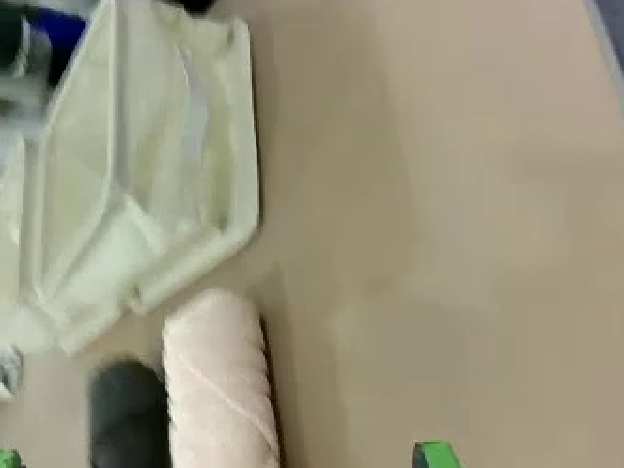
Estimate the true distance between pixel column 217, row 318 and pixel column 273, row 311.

48 mm

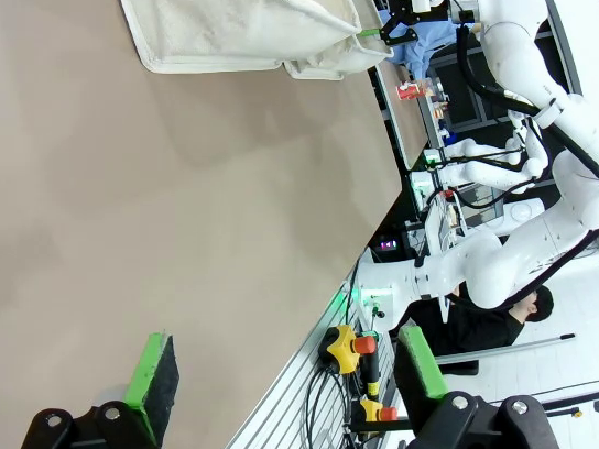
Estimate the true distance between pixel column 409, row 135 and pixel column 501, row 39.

1673 mm

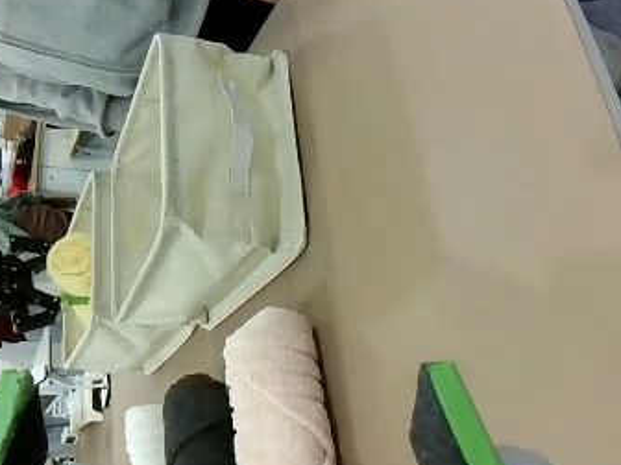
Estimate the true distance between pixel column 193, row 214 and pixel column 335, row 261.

121 mm

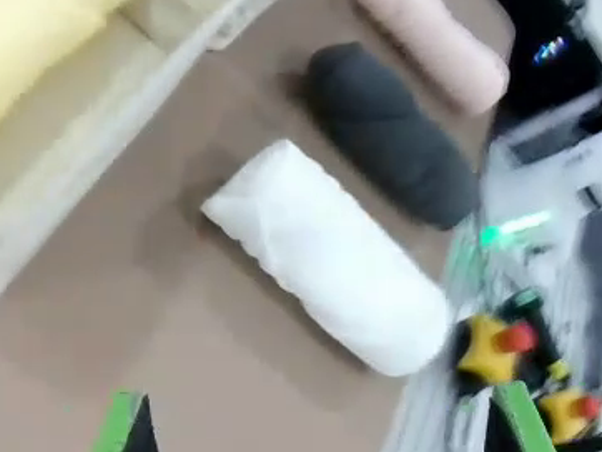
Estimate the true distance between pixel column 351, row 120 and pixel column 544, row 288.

642 mm

